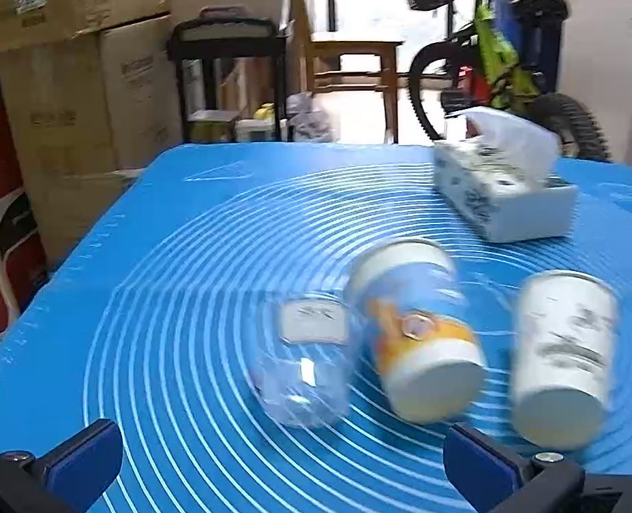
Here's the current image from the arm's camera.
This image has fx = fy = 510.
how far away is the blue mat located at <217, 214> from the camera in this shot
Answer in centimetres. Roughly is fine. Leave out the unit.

47

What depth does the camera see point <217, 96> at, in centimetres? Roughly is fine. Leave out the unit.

117

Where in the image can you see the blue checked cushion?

Blue checked cushion not visible

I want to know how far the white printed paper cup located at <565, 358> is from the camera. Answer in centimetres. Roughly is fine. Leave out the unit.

22

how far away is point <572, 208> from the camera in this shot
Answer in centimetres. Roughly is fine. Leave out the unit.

41

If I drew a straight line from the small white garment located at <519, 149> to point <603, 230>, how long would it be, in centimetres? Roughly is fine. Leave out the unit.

Not visible

